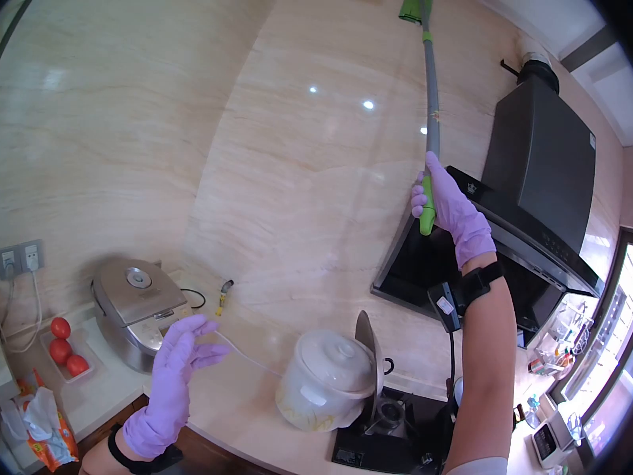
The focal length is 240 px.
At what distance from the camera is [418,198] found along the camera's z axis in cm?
33.9

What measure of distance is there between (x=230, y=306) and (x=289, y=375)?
1.776ft

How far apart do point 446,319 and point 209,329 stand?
30.1 centimetres

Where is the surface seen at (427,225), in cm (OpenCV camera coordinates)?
(16.2, -1.7, 33.0)

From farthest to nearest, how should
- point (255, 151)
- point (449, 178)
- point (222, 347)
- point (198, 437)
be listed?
point (255, 151)
point (198, 437)
point (449, 178)
point (222, 347)

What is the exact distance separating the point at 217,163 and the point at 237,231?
1.014 ft

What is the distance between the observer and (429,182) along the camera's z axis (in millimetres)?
340

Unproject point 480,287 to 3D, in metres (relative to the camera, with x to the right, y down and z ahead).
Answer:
(0.202, 0.061, 0.243)

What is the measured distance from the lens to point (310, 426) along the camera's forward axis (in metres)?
0.551

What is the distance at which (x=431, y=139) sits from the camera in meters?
0.370

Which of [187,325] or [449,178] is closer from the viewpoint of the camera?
[187,325]

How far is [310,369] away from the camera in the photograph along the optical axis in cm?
56.6

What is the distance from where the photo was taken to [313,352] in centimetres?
61.0

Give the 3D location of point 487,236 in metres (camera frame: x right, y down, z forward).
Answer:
(0.224, 0.000, 0.260)

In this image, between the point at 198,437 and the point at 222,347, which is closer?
the point at 222,347

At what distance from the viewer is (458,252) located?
0.973 feet

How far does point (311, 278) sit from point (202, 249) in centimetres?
52.2

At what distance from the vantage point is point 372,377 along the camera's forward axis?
590 millimetres

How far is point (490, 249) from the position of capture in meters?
0.258

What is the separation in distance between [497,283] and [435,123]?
0.298 m

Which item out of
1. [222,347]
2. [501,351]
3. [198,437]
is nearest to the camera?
[501,351]

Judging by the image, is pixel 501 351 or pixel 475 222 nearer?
pixel 501 351

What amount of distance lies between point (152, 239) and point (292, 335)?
74.5 centimetres
